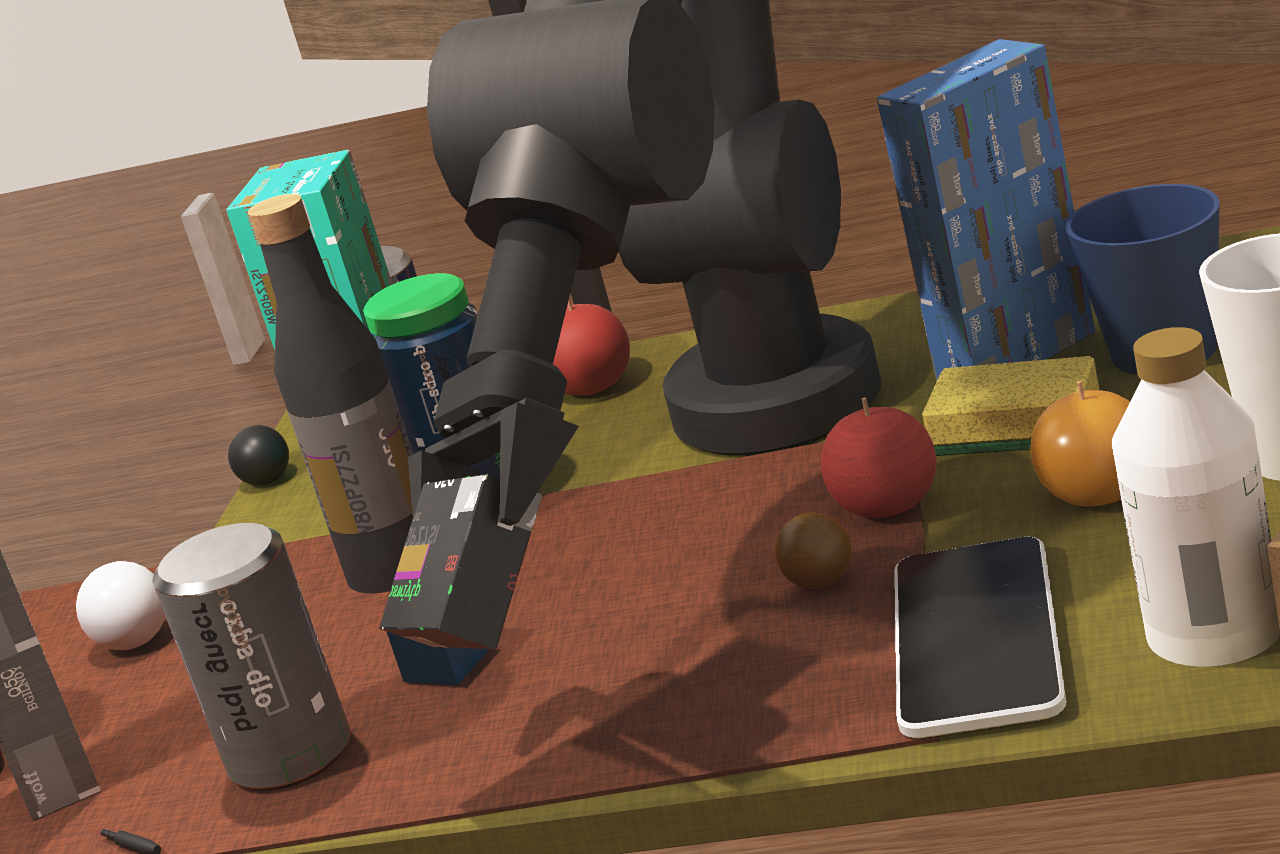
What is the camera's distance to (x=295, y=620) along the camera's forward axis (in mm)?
1096

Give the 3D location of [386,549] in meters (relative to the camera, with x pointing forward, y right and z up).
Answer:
(1.273, -0.145, -0.070)

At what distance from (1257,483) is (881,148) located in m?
3.714

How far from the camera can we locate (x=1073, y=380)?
1.251 meters

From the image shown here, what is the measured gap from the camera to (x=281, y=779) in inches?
43.70

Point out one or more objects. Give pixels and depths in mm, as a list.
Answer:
- sponge (999,402): 1249 mm
- box (987,208): 1296 mm

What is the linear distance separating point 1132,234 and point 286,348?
50.4 cm

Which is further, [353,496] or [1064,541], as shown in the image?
[353,496]

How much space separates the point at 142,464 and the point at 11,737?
3.017m

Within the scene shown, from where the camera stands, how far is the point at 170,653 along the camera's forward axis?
128.2cm

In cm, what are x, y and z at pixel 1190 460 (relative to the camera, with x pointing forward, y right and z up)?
(97.4, 24.1, -1.5)

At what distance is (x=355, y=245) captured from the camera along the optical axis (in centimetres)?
138.0

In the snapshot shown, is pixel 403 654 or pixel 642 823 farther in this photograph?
pixel 403 654

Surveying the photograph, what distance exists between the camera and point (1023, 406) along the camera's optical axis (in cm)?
124.0

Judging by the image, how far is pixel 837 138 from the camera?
4780mm

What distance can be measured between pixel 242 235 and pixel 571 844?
0.486 meters

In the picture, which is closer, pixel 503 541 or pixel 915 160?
pixel 503 541

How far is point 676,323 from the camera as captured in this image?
406.2 cm
